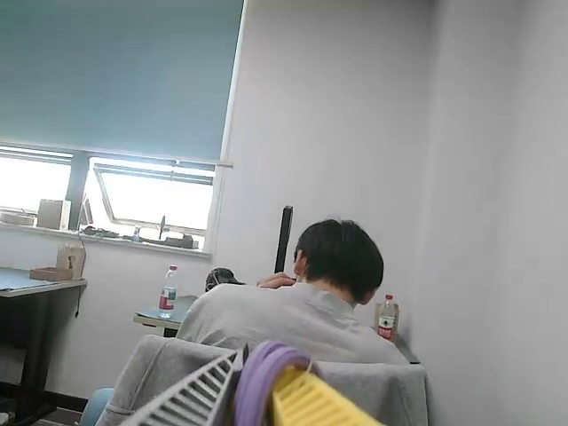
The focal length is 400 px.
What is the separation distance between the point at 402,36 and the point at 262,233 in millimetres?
1169

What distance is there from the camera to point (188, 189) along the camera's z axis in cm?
208.9

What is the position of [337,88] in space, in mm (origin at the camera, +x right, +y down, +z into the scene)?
(309, -590, 1986)

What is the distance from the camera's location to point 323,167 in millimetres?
1970

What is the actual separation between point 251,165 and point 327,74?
23.09 inches

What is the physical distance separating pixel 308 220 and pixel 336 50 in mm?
851

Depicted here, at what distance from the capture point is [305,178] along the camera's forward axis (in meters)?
1.979

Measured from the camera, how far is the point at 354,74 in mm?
1979

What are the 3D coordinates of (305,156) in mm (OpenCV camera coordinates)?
(153, -255, 1986)

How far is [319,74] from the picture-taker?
2001 mm

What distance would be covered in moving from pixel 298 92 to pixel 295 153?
1.008 feet

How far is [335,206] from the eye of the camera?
1948 millimetres

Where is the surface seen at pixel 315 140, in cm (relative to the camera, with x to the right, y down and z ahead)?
(20.1, -33.3, 198.3)

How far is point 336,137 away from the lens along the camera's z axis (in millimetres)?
1971

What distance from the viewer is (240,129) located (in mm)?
2041

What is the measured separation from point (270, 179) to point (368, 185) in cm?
47.8

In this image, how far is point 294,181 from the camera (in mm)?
1985
